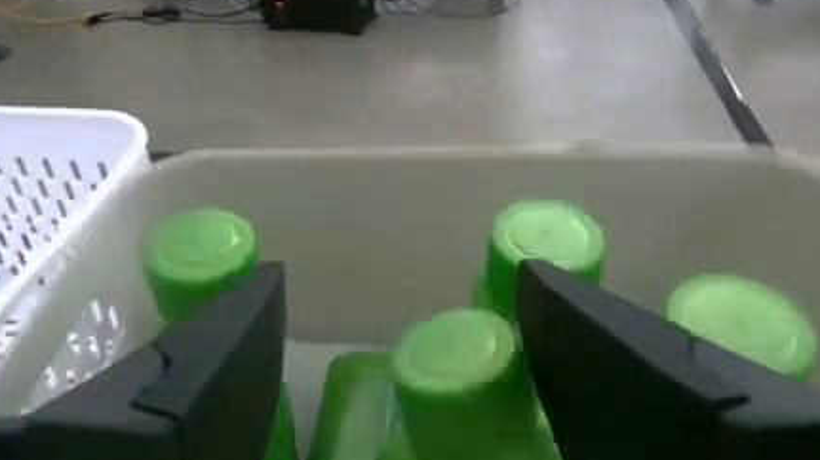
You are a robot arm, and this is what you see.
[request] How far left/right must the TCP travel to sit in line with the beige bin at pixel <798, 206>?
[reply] Right by 0.105m.
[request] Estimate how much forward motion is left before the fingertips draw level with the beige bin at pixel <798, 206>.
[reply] About 0.051m.
